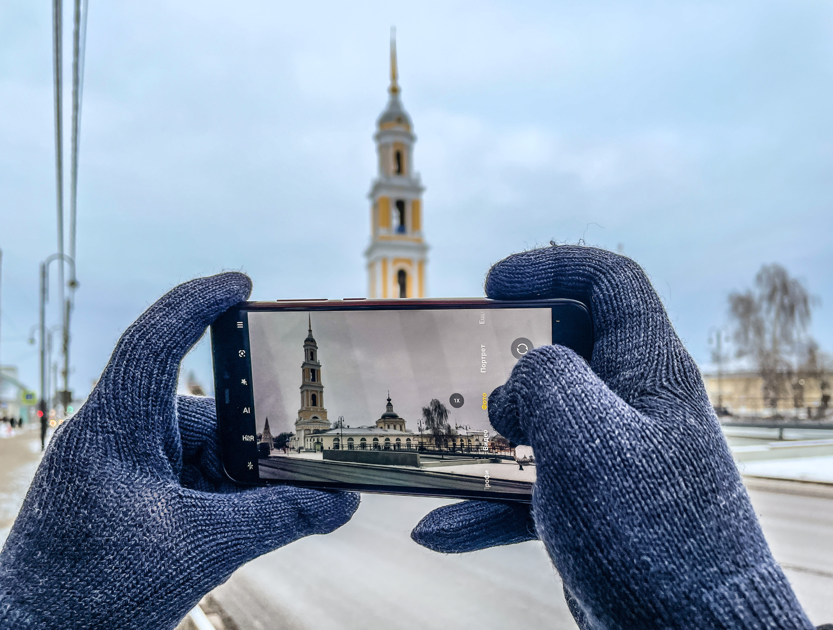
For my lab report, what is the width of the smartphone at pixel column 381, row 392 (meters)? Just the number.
0.081

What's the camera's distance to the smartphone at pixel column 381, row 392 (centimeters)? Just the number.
30.3

